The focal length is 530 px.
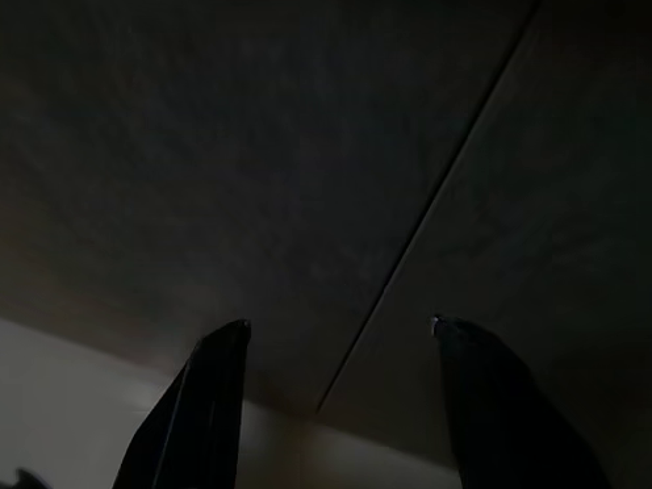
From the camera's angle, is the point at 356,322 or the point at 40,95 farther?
the point at 356,322

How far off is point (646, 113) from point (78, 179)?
8.60 inches

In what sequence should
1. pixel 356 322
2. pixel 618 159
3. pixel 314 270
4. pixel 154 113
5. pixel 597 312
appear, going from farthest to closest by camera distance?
pixel 356 322, pixel 314 270, pixel 597 312, pixel 154 113, pixel 618 159

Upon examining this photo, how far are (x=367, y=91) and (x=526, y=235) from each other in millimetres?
77

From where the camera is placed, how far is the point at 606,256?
179 mm

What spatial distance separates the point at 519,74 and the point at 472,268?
0.324 feet

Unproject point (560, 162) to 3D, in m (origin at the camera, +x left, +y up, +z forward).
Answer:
(-0.062, 0.022, 0.145)

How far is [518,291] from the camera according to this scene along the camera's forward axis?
0.214m

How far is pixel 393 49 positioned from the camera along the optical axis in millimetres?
127

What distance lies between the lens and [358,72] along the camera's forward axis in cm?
13.7

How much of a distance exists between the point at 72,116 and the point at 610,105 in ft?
0.570

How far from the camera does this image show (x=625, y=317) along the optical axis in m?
0.210

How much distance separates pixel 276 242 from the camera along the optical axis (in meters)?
0.240

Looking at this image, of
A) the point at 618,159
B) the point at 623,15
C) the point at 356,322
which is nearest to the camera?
the point at 623,15

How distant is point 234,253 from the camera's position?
0.264 meters

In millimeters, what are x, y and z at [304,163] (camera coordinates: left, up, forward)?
(8, 27, 179)

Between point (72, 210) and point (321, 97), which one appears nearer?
point (321, 97)

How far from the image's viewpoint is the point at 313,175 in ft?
0.603

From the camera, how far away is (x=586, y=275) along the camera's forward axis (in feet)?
0.629

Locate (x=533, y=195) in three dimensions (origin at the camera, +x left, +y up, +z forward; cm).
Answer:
(-6.1, 1.4, 16.0)

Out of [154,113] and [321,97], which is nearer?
[321,97]

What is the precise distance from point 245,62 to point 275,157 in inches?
1.61

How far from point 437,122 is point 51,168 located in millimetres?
180
